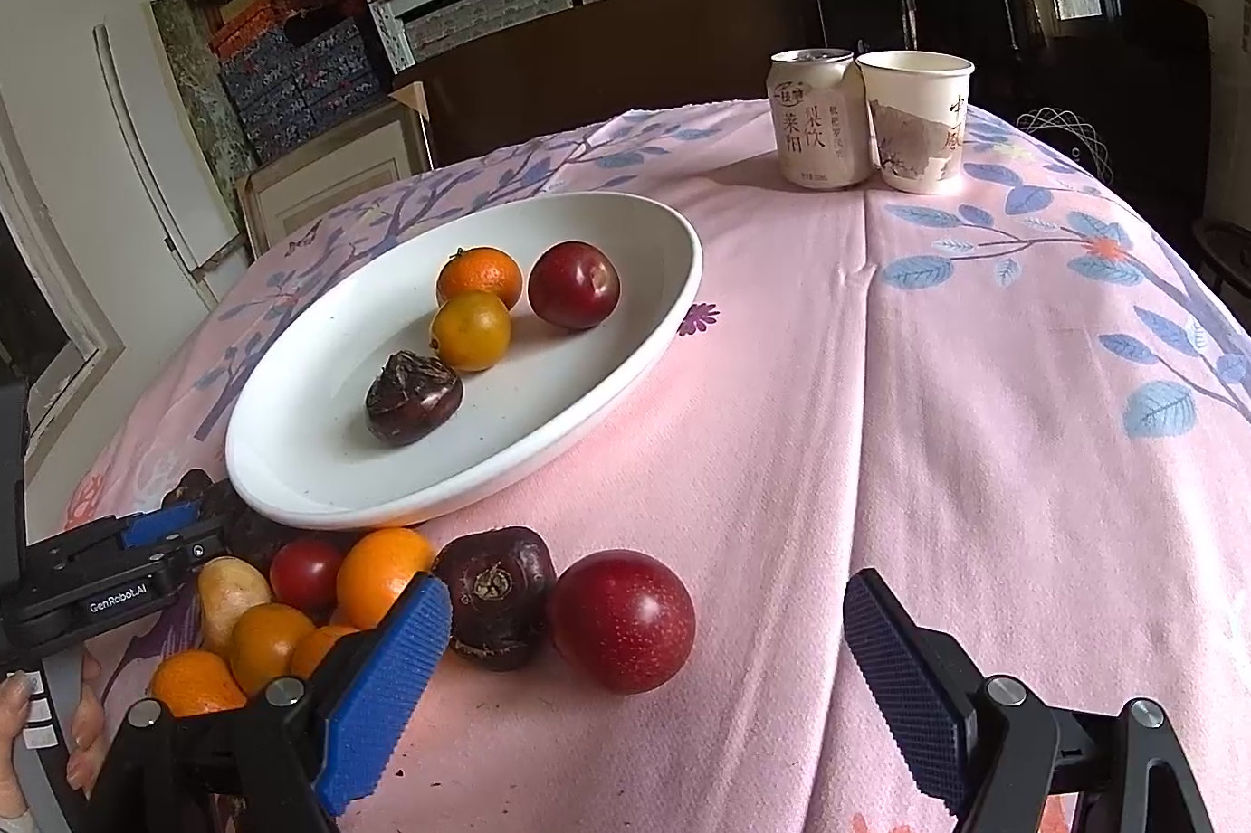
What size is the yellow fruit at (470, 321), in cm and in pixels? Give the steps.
Physical size ≈ 3.7 cm
Opposite edges: (470, 291), (470, 372)
Apparent size = 372 − 291 = 81 px
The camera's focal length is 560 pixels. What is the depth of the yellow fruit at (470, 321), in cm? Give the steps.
Depth = focal length × physical size ÷ apparent size = 560 × 3.7 ÷ 81 = 25.6 cm
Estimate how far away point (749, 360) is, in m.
0.227
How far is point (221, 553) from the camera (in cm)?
19.0
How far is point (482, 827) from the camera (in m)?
0.120
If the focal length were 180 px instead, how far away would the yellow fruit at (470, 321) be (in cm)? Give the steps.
Depth = focal length × physical size ÷ apparent size = 180 × 3.7 ÷ 81 = 8.2 cm
